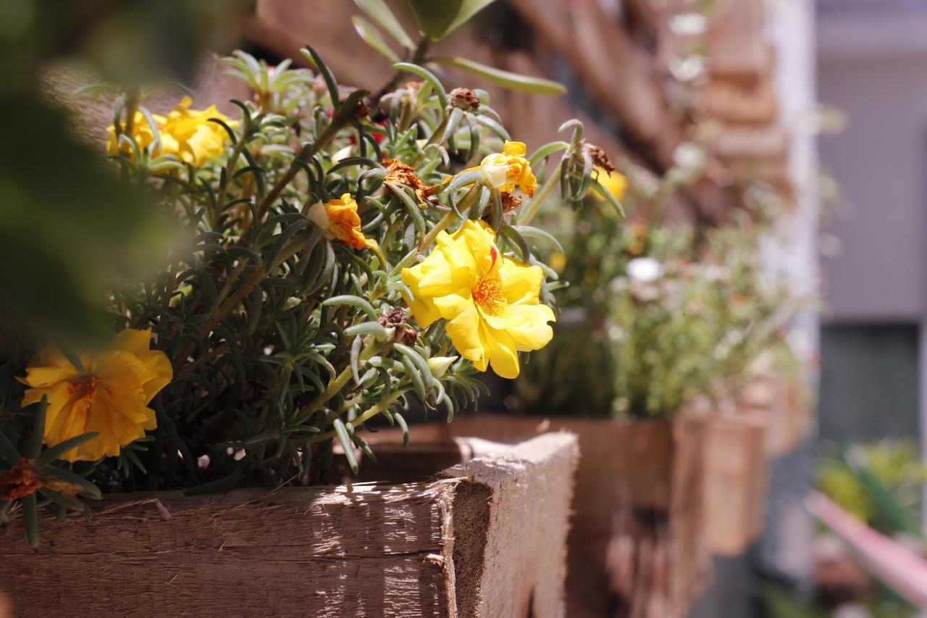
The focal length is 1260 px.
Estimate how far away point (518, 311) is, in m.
0.375
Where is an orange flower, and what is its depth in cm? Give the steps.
Position in the image: (340, 221)
Edges: (316, 202), (371, 246)
Size in the image = sqrt((371 - 316)**2 + (246 - 202)**2) = 70 px
True size ~ 2.0 cm
Depth = focal length * true size / size in the image = 1260 * 2.0 / 70 = 36.0 cm
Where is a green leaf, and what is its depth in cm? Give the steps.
Position in the image: (503, 77)
Edges: (431, 59), (565, 92)
Size in the image = sqrt((565 - 431)**2 + (92 - 59)**2) = 138 px
True size ~ 4.9 cm
Depth = focal length * true size / size in the image = 1260 * 4.9 / 138 = 44.7 cm
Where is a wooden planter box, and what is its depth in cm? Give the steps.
Position in the image: (734, 482)
Edges: (731, 554), (738, 415)
Size in the image = sqrt((738 - 731)**2 + (554 - 415)**2) = 139 px
True size ~ 11.2 cm
Depth = focal length * true size / size in the image = 1260 * 11.2 / 139 = 101.5 cm
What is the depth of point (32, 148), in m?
0.221
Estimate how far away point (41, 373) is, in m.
0.348
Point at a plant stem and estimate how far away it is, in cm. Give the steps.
Position in the image: (313, 149)
Edges: (258, 219), (363, 90)
Size in the image = sqrt((363 - 258)**2 + (219 - 90)**2) = 166 px
True size ~ 5.3 cm
Depth = focal length * true size / size in the image = 1260 * 5.3 / 166 = 40.2 cm
